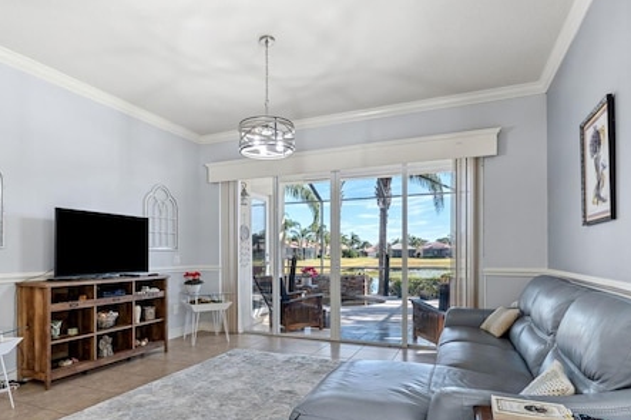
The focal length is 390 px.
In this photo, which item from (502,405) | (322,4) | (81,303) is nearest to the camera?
(502,405)

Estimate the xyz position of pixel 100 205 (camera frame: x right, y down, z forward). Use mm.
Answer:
(-2449, -39, 4325)

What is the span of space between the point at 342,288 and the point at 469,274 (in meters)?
1.58

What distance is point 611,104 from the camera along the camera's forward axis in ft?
8.00

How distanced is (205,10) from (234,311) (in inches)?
155

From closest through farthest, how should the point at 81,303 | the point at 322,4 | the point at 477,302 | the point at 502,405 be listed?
the point at 502,405, the point at 322,4, the point at 81,303, the point at 477,302

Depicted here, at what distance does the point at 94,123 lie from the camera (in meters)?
4.35

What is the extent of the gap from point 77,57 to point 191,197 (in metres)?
2.50

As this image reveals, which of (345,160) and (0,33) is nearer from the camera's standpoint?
(0,33)

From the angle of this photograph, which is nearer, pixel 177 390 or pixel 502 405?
pixel 502 405

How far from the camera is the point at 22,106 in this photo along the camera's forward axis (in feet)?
11.9

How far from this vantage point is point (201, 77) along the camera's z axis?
13.4 ft

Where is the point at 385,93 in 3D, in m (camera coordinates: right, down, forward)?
(0.78, -1.30, 4.59)

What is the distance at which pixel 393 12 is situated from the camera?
307 centimetres

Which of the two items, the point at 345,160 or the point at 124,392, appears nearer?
the point at 124,392

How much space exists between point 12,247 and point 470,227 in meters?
4.67

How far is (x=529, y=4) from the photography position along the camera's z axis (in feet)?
10.0

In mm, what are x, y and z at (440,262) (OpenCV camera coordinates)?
(1507, 656, 4768)

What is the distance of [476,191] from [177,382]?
3734 mm

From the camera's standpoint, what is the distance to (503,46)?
364cm

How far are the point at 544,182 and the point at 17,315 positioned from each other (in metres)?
5.41

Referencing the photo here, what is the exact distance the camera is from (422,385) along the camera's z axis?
2.11 m

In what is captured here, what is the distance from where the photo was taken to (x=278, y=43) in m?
3.44
